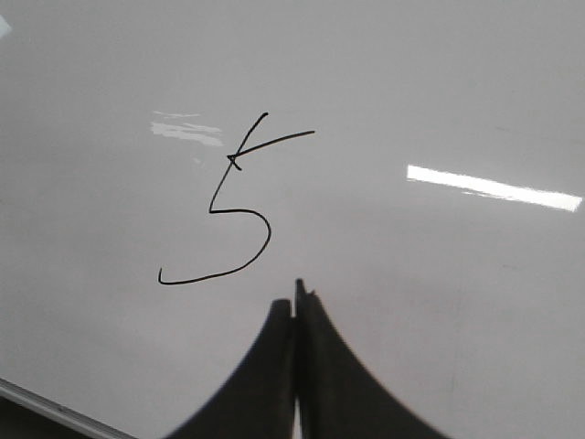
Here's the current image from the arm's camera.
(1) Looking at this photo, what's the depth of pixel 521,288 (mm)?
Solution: Its depth is about 336 mm.
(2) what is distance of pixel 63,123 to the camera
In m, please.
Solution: Pixel 63,123 sits about 0.465 m away.
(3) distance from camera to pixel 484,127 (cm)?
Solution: Approximately 34.2 cm.
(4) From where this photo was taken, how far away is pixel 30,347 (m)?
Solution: Its depth is about 0.483 m.
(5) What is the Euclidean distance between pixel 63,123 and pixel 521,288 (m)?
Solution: I get 0.448 m.
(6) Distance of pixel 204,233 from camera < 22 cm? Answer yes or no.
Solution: No.
